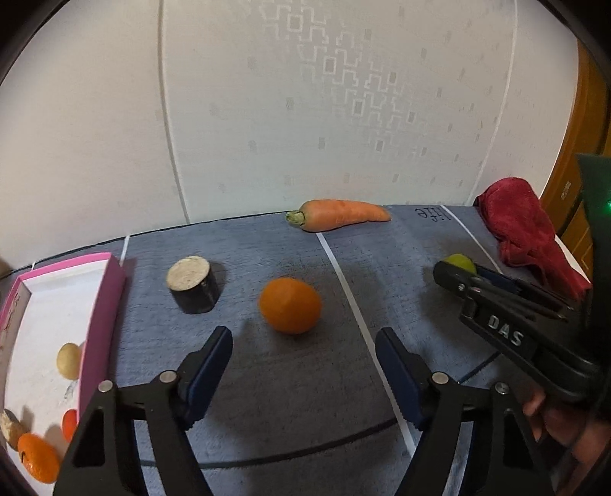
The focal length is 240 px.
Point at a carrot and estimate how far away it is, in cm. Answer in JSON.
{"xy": [317, 216], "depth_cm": 20.1}
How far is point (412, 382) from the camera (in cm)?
6.7
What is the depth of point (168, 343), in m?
0.134
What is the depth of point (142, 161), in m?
0.156
